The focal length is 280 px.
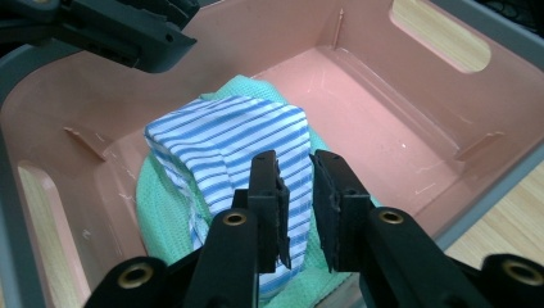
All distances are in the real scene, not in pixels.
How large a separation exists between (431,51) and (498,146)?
8.1cm

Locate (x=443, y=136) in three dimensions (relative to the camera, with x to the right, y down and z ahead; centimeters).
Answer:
(13.8, -1.4, 22.4)

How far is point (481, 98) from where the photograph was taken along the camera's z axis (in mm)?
190

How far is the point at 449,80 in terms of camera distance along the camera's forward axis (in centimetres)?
20.5

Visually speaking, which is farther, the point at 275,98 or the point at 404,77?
the point at 404,77

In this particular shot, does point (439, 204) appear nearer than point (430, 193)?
Yes

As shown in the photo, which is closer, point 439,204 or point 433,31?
point 439,204

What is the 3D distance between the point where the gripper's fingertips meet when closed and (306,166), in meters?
0.07

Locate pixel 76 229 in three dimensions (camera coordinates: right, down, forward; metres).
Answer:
(-0.102, 0.039, 0.145)

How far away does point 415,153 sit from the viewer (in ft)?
0.72

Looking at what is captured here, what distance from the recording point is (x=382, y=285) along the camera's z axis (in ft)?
0.20

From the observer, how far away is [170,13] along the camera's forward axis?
0.334ft

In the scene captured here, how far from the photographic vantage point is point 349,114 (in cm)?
23.8

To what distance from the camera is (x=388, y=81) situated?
9.84 inches

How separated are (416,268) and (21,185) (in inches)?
6.02

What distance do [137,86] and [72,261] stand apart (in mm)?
123

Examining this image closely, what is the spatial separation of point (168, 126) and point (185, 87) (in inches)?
2.10

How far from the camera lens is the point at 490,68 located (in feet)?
0.59

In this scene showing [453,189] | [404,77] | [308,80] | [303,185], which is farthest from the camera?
[308,80]

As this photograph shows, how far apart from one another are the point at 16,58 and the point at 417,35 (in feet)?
0.85

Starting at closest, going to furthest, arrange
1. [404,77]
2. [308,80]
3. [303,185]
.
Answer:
[303,185] < [404,77] < [308,80]

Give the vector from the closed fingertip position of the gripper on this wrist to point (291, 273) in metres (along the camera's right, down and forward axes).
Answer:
(0.002, 0.059, 0.039)

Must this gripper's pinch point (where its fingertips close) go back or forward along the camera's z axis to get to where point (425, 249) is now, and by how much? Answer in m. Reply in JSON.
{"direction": "back", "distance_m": 0.056}

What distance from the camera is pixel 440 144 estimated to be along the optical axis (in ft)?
0.73

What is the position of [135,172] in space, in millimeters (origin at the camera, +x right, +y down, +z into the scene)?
(-101, 14, 207)

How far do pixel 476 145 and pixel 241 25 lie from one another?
0.639ft

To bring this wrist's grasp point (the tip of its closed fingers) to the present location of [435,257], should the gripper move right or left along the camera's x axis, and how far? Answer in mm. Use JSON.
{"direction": "right", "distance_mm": 23}
